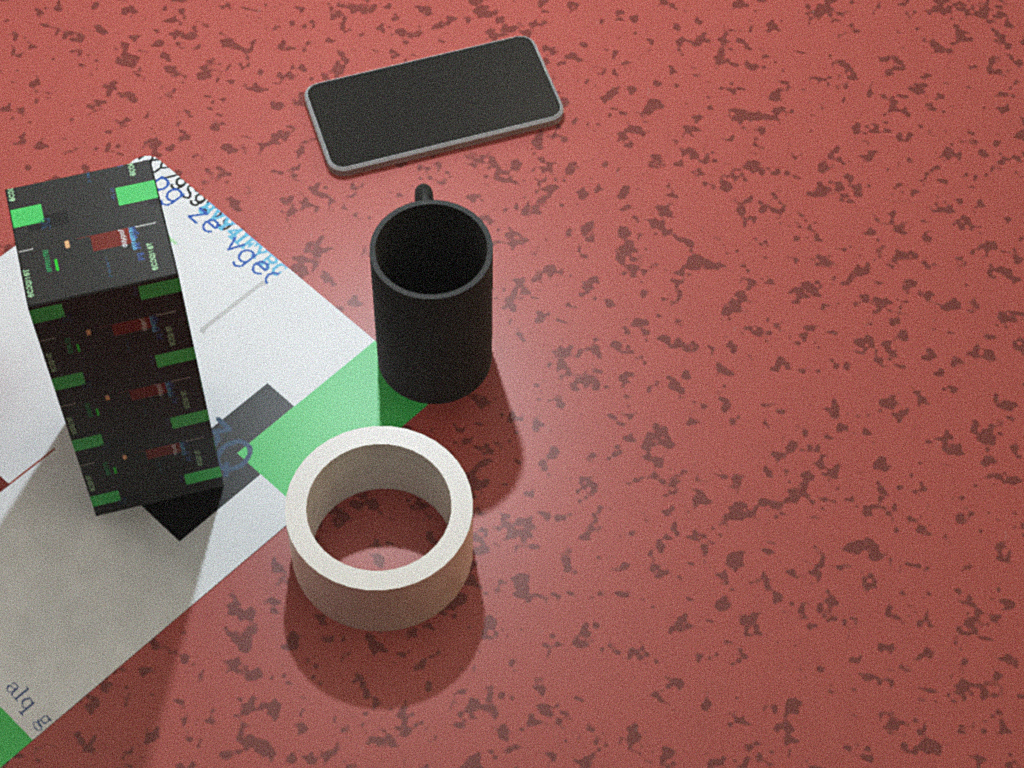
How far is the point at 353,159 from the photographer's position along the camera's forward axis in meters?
1.229

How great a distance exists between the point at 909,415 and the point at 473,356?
25.0 cm

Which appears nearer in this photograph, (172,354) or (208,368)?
(172,354)

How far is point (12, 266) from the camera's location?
1191 mm

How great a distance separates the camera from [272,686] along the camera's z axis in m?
1.049

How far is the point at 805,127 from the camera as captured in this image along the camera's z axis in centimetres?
125.8

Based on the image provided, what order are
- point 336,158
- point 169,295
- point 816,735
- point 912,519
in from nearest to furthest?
1. point 169,295
2. point 816,735
3. point 912,519
4. point 336,158

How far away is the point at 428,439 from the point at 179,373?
5.59 inches

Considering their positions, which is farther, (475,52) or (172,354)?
(475,52)

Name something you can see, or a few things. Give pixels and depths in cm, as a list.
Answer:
- mug (432, 328): 107.9 cm

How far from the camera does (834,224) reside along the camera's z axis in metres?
1.217

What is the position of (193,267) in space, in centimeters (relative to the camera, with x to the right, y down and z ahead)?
(-18.8, -6.9, 119.3)

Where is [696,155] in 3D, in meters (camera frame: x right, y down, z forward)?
(0.114, -0.141, 1.245)

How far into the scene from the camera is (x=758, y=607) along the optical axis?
107.8 centimetres

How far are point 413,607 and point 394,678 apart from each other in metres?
0.039

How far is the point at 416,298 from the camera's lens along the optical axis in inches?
41.62

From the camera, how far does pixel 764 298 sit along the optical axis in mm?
1187

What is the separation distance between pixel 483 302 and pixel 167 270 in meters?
0.203
